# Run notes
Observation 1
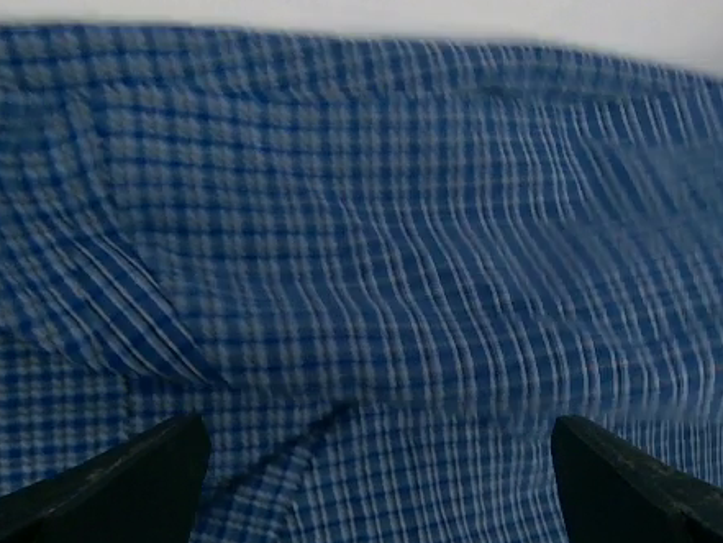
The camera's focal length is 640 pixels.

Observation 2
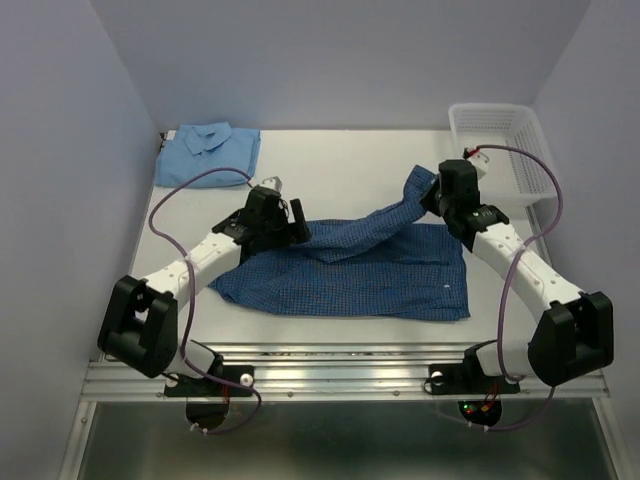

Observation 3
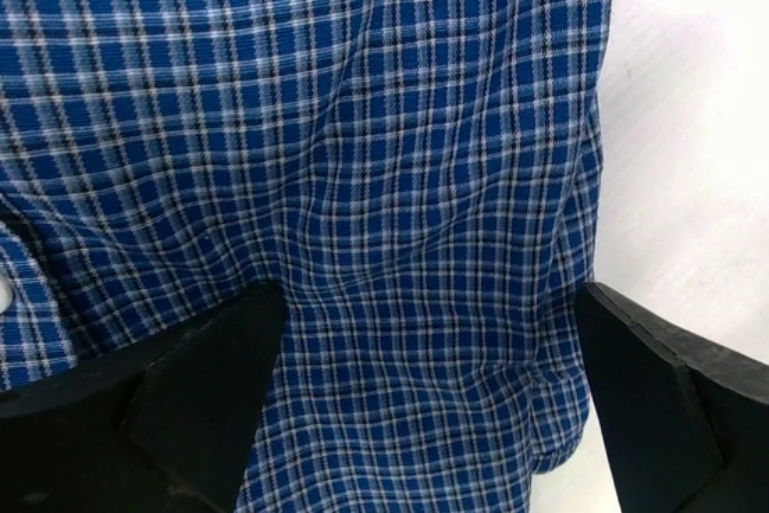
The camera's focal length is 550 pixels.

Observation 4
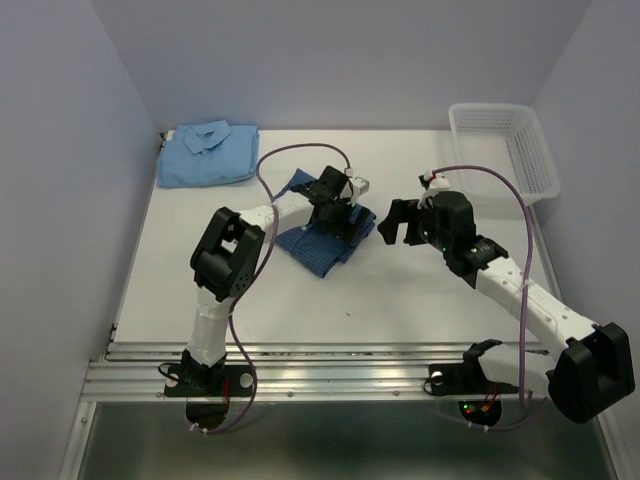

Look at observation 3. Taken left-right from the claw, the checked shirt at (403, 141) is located 5 millimeters left.
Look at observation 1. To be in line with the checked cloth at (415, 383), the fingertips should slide 10 millimeters right.
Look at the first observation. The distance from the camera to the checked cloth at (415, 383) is 203 millimeters.
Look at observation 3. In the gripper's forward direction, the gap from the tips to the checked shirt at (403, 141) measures 17 millimeters.
